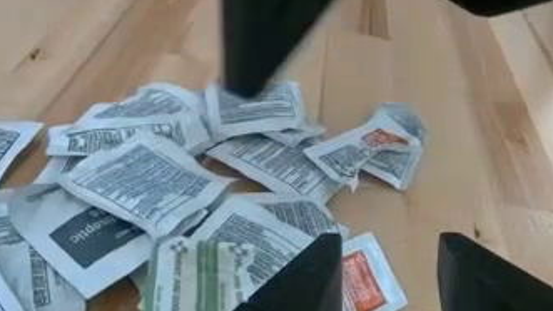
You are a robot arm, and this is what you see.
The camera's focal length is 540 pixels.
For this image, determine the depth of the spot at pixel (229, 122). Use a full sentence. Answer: From where the picture was taken, the spot at pixel (229, 122) is about 25.3 centimeters away.
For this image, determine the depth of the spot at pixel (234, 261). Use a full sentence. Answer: From where the picture was taken, the spot at pixel (234, 261) is about 19.3 centimeters away.
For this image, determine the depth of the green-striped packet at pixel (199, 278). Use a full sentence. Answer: From where the picture was taken, the green-striped packet at pixel (199, 278) is about 18.7 centimeters away.
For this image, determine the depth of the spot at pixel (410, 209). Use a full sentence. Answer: From where the picture was taken, the spot at pixel (410, 209) is about 23.8 centimeters away.
